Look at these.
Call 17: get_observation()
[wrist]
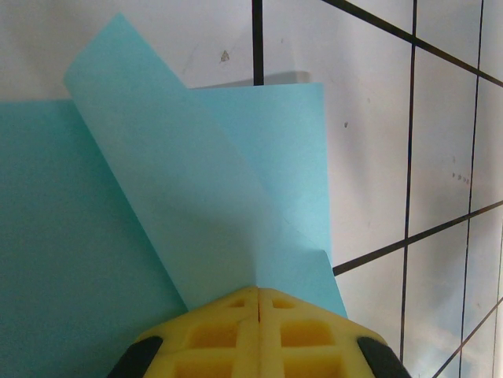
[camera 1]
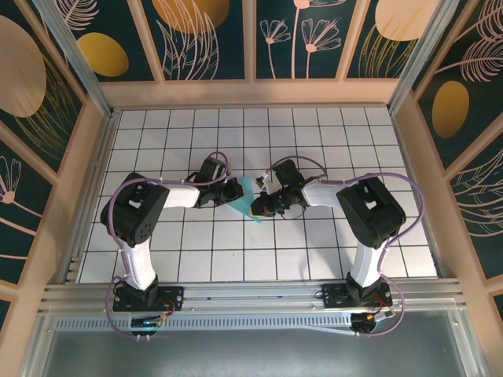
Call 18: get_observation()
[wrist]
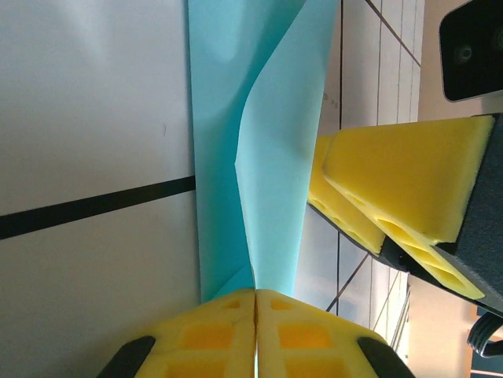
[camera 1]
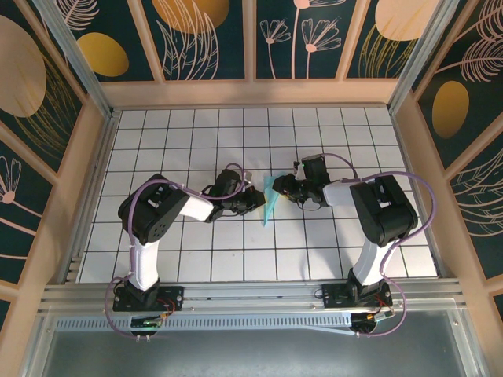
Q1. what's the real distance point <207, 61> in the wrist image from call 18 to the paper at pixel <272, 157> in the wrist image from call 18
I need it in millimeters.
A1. 35

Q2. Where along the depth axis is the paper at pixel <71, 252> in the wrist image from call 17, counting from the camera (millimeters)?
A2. 63

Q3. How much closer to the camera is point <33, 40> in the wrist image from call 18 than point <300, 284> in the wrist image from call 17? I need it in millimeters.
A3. 54

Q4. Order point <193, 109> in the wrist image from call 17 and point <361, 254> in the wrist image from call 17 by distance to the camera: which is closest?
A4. point <193, 109> in the wrist image from call 17

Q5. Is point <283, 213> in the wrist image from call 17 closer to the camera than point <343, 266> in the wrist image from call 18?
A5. yes

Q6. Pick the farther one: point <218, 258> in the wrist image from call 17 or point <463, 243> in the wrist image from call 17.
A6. point <463, 243> in the wrist image from call 17

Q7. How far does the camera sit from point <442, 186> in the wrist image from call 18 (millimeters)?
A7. 75

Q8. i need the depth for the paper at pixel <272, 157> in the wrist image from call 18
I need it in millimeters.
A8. 100

